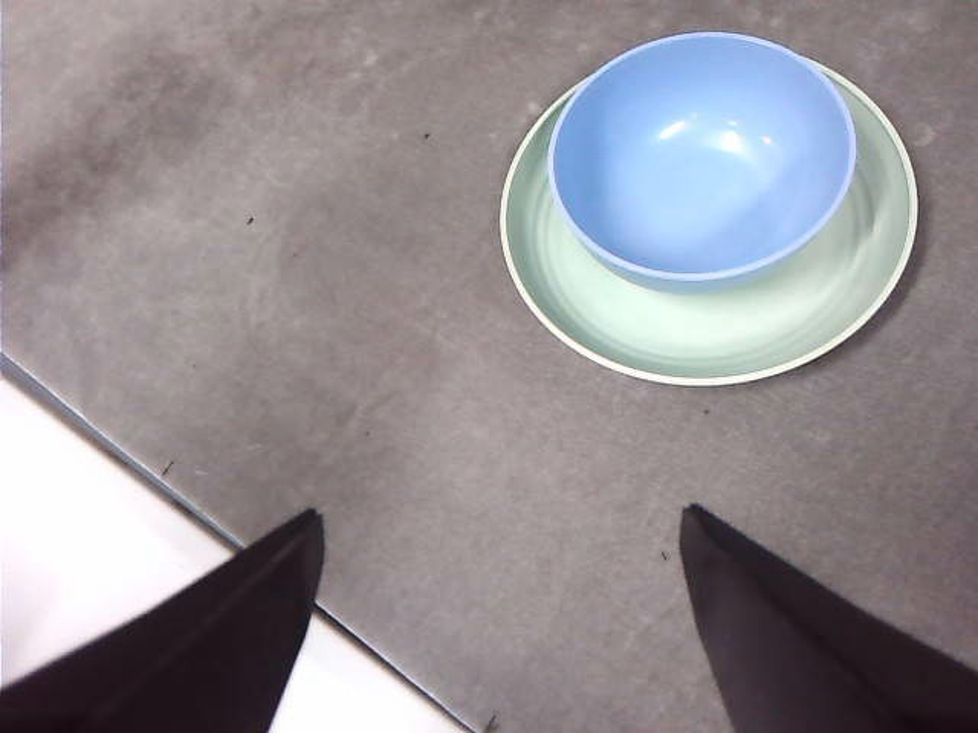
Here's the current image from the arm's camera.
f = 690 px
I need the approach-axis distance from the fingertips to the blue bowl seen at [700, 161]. Approx. 29.5 centimetres.
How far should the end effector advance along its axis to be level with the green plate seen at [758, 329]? 22.1 centimetres ahead.
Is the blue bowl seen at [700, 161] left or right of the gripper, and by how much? About 11.1 centimetres right, I think.
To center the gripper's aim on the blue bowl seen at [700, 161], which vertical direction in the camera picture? Direction: up.
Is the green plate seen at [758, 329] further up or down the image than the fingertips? In the image, the green plate seen at [758, 329] appears further up.
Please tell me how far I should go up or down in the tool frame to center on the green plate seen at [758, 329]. You'd move 3.5 centimetres down.
